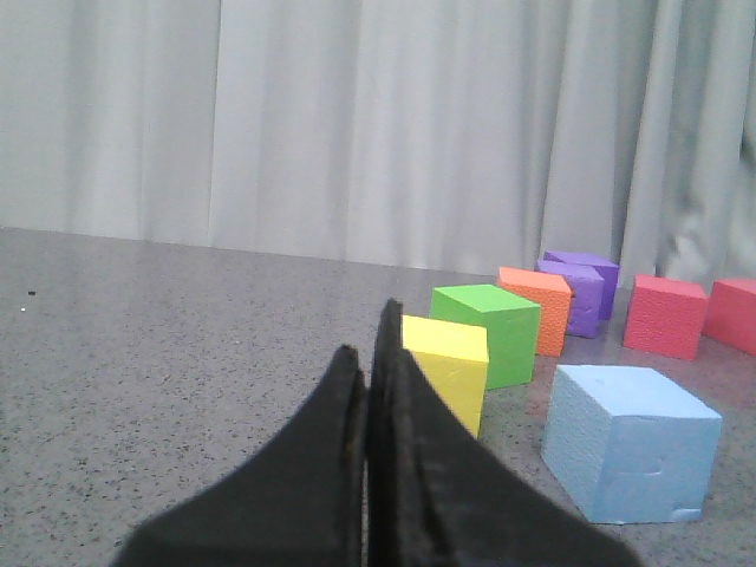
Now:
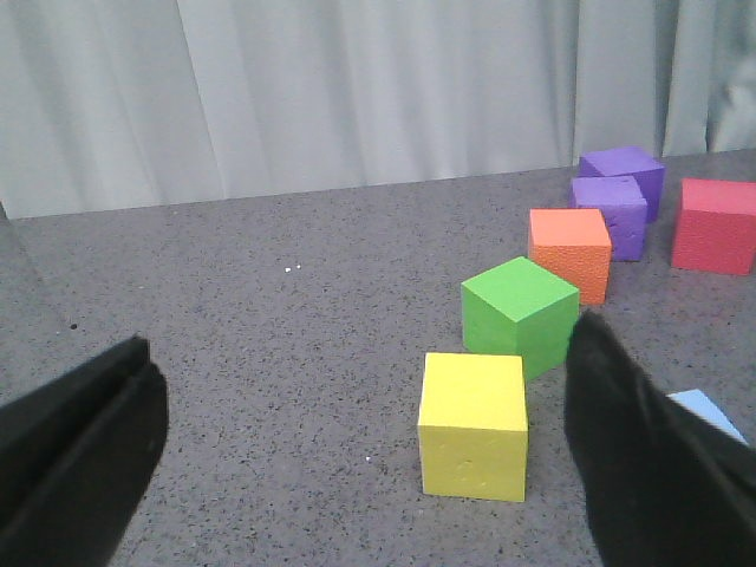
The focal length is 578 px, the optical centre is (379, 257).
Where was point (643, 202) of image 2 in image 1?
[600, 278]
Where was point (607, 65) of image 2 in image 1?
[573, 192]
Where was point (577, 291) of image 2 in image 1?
[539, 308]
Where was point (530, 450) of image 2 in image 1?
[483, 432]
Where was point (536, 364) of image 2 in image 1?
[496, 371]
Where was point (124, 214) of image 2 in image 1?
[105, 239]
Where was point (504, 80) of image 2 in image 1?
[485, 189]
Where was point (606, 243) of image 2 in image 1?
[567, 291]
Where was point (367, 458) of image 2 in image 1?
hidden
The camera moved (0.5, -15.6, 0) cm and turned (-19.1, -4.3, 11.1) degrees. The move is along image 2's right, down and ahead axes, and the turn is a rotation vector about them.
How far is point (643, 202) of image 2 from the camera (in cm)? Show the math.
In image 1: (600, 278)
Lens distortion: small
Without the rotation = (600, 278) rotated by (19.1, 4.3, -11.1) degrees = (646, 26)
Disparity in y = 26 - 202 = -176 px
Pixels from centre = 26 - 257 = -231 px
Depth = (focal length * move down - pixels from centre * move ahead) / disparity = (578 * (-15.6) - (-231) * 0) / (-176) = (-9016.8 - 0) / (-176) = -9016.8 / (-176) = 51.2 cm
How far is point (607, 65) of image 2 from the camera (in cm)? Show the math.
In image 1: (573, 192)
Lens distortion: small
Without the rotation = (573, 192) rotated by (19.1, 4.3, -11.1) degrees = (609, -72)
Disparity in y = -72 - 65 = -137 px
Pixels from centre = -72 - 257 = -329 px
Depth = (focal length * move down - pixels from centre * move ahead) / disparity = (578 * (-15.6) - (-329) * 0) / (-137) = (-9016.8 - 0) / (-137) = -9016.8 / (-137) = 65.8 cm
